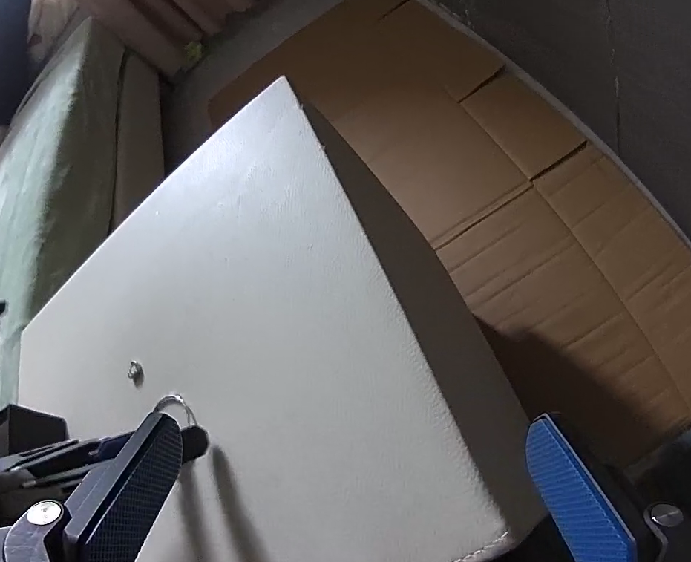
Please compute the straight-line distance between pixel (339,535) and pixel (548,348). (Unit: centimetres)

48.6 cm

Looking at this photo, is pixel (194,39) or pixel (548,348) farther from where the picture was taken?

pixel (194,39)

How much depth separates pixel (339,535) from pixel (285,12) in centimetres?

116.8 cm

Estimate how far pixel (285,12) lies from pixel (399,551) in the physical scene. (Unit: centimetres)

158.2 cm

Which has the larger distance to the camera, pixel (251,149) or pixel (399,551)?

pixel (251,149)

